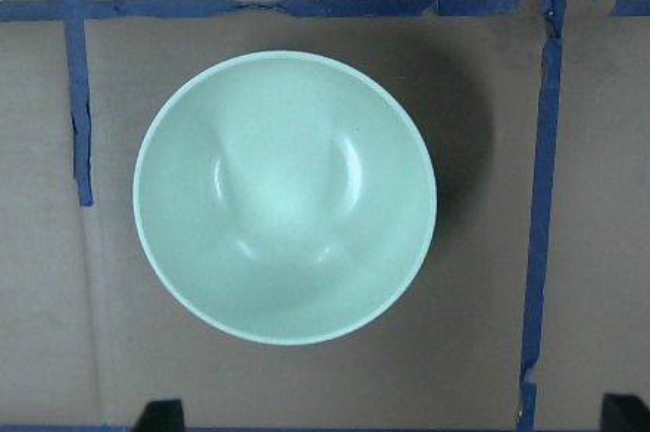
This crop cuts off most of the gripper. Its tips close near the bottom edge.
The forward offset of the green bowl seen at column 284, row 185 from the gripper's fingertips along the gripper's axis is 0.197 metres.
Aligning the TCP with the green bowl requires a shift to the left.
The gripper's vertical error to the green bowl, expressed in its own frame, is 0.031 metres up.
